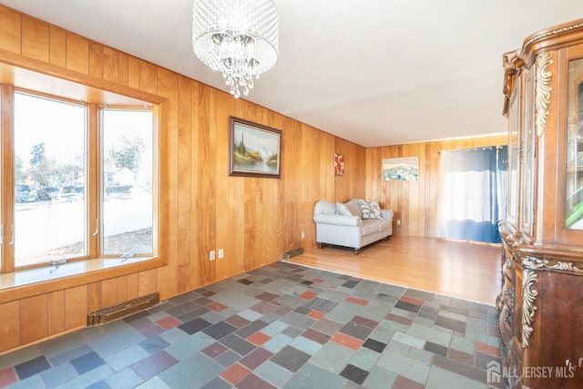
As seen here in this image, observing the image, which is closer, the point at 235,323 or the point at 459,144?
the point at 235,323

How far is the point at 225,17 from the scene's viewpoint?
1306 mm

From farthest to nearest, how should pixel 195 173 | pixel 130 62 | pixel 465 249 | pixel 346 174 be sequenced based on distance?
1. pixel 346 174
2. pixel 465 249
3. pixel 195 173
4. pixel 130 62

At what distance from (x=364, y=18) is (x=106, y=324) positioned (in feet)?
9.92

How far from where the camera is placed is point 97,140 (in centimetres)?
232

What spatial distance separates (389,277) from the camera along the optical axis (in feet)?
10.3

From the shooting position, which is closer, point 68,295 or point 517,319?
point 517,319

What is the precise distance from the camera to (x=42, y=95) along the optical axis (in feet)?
6.72

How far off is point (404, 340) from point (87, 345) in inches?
88.8

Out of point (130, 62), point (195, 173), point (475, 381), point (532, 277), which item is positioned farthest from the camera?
point (195, 173)

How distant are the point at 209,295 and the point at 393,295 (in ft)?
6.25

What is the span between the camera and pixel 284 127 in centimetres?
402

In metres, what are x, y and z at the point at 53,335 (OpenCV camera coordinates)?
(-1.75, 1.04, 1.84)

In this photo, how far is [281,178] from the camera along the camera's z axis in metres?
3.95

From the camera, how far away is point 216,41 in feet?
4.64

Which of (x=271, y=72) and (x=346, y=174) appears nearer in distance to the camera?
(x=271, y=72)

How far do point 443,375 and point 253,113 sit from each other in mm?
3271

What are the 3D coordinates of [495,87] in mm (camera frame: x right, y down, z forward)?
(2211, -1157, 2713)

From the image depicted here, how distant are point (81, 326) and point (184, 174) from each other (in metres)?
1.50

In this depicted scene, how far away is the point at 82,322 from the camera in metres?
1.97

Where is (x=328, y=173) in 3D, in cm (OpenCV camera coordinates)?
(76, -43, 516)

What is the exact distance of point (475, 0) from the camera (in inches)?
59.4

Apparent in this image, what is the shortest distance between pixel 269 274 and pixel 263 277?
0.12m
